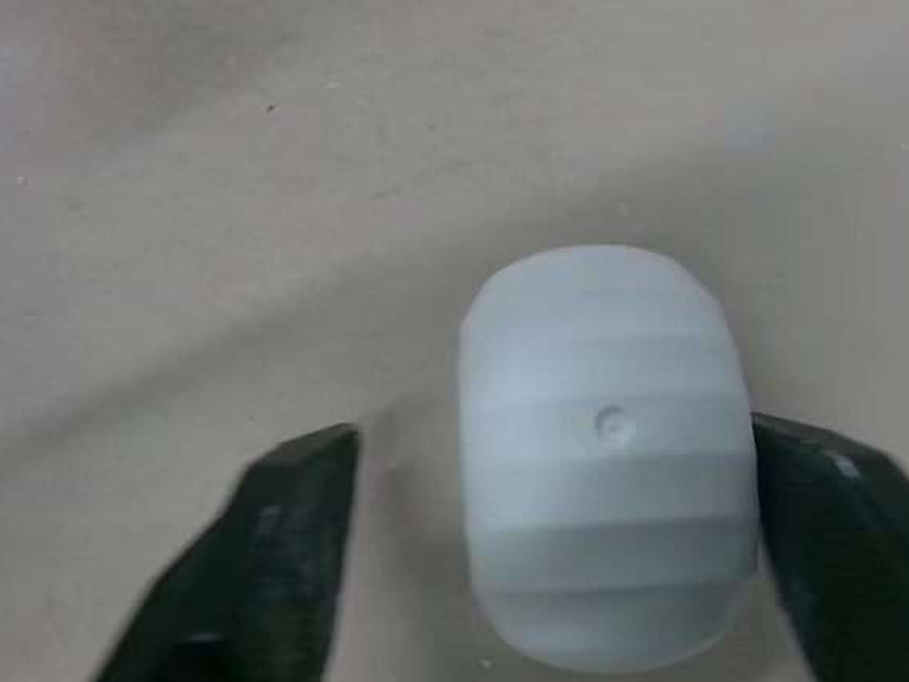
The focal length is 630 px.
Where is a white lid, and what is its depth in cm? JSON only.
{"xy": [608, 458], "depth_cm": 7.9}
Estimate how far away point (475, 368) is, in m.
0.090
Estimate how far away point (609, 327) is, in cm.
8.5
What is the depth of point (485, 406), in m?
0.086
